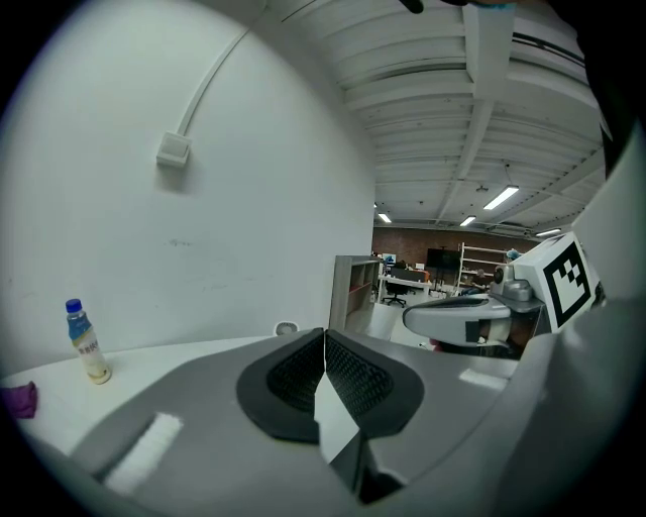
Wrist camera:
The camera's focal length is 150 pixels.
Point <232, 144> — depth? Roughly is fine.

around 44 cm

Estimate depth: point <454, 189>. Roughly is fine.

around 265 cm

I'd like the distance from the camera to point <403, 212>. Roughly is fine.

around 513 cm

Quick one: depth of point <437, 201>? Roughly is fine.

around 380 cm

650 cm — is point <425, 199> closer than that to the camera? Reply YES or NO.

YES

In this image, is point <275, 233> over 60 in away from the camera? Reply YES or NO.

NO

